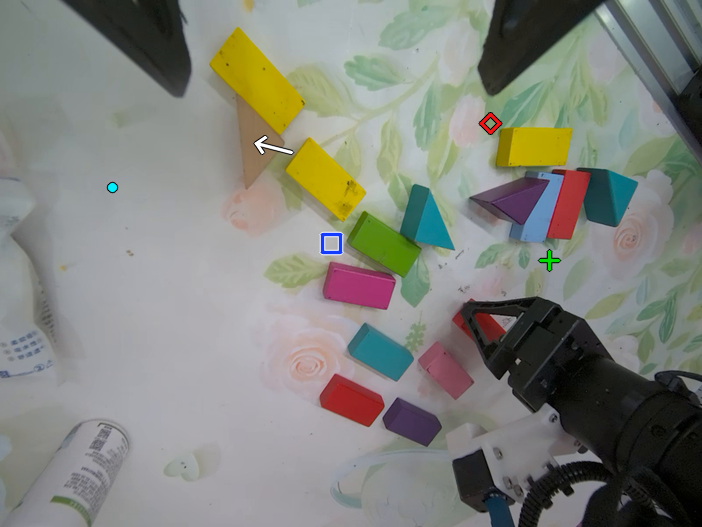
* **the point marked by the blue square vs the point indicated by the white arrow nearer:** the point indicated by the white arrow
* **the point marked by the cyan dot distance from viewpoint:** 203 millimeters
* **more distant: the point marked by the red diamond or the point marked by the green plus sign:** the point marked by the green plus sign
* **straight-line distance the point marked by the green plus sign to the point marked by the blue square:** 231 millimeters
